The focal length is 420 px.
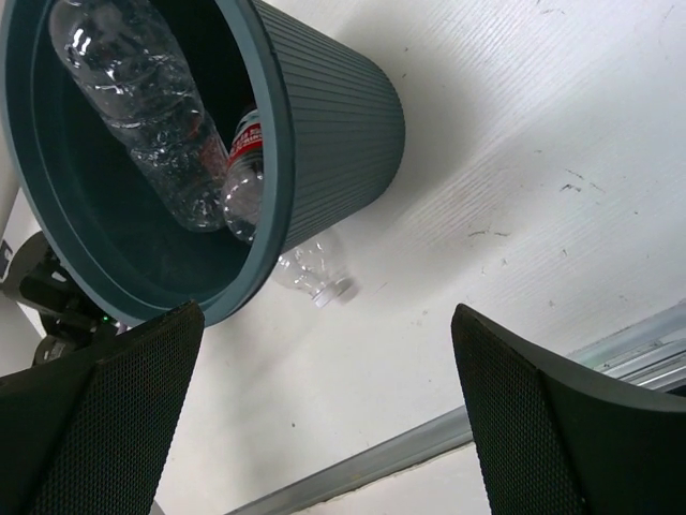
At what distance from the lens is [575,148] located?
1.103ft

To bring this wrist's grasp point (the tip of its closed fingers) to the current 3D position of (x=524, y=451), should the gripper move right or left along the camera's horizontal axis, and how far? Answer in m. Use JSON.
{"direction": "right", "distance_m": 0.046}

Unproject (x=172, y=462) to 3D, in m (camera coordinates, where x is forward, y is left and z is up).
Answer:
(0.788, 0.324, -0.376)

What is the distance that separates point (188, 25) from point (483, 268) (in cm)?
31.9

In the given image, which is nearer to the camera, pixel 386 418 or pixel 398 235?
pixel 398 235

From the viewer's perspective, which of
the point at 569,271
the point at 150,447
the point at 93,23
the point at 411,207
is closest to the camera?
the point at 150,447

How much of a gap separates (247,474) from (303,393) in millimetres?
235

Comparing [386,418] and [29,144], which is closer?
[29,144]

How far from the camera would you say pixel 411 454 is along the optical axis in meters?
0.511

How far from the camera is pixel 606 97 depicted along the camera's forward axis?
31.6cm

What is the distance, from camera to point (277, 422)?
60.9 centimetres

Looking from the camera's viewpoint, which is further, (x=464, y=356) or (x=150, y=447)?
(x=464, y=356)

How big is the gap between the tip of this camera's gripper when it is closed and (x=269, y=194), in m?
0.070

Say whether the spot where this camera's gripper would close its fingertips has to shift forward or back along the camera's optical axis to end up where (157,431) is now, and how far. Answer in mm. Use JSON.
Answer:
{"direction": "back", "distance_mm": 34}

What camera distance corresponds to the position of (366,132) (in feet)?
0.989

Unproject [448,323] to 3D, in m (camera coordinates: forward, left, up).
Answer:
(0.435, -0.109, -0.062)

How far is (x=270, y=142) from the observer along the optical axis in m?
0.185

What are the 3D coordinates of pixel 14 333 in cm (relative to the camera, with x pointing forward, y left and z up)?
(92.8, 73.6, -15.5)

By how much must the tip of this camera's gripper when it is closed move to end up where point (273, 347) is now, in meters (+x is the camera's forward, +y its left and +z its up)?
(0.417, 0.087, -0.095)

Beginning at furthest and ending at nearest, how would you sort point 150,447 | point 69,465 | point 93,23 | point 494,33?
point 494,33 > point 93,23 > point 150,447 > point 69,465

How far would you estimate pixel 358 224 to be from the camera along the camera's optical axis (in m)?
0.451

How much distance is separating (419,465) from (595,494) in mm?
485

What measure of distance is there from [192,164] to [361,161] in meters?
0.121

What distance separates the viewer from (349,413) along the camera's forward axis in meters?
0.537

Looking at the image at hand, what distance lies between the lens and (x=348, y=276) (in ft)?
1.563

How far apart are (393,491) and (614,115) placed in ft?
1.580

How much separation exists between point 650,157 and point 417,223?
195 mm
